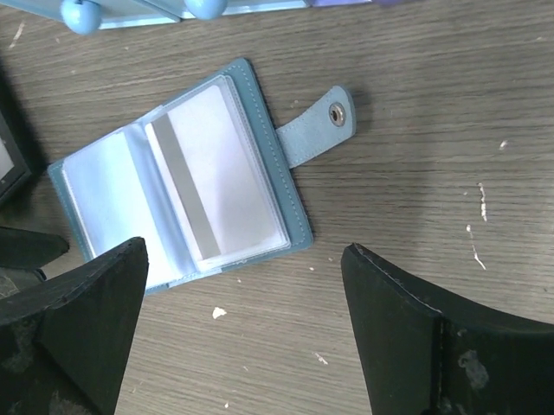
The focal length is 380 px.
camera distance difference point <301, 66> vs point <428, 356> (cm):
10.5
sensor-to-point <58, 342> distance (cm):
7.7
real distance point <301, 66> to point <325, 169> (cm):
5.2
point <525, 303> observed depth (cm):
16.8
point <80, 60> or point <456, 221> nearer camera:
point <456, 221>
